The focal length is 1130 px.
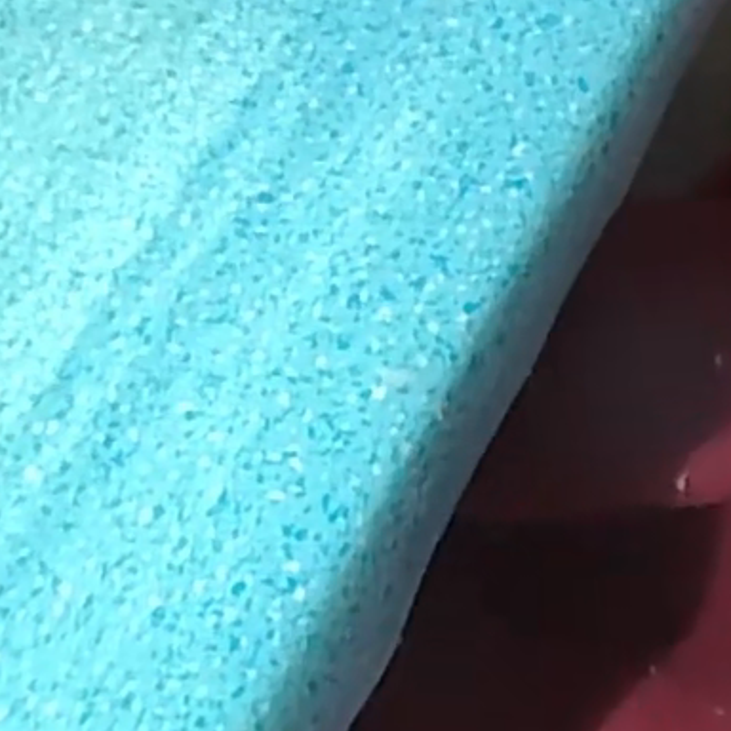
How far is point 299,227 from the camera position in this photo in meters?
0.223

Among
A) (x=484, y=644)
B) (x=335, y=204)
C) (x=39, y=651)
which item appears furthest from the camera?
(x=484, y=644)

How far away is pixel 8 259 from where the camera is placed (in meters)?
0.222

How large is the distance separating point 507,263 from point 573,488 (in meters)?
0.123

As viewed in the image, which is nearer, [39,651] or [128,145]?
[39,651]

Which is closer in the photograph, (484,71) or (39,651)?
(39,651)

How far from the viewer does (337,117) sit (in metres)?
0.230

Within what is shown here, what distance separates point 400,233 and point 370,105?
0.030m

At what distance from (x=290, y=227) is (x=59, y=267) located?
0.045 metres

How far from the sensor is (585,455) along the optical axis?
335mm

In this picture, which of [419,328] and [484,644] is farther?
[484,644]

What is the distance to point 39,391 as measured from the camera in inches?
8.44

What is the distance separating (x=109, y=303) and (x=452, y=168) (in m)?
0.073

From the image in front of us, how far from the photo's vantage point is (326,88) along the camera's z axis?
231mm

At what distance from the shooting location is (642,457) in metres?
0.332

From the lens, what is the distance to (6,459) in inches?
8.31

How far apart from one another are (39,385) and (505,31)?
11.9 cm

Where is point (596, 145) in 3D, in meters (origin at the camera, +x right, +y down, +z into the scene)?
(0.049, -0.046, 0.233)

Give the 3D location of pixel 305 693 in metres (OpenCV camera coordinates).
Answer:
(-0.010, 0.058, 0.207)

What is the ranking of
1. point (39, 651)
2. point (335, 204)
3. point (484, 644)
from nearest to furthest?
point (39, 651), point (335, 204), point (484, 644)

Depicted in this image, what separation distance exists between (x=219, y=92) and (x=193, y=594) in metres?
0.100

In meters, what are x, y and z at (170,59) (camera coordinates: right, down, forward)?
(-0.041, -0.064, 0.233)

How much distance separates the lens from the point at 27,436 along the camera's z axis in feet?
0.697
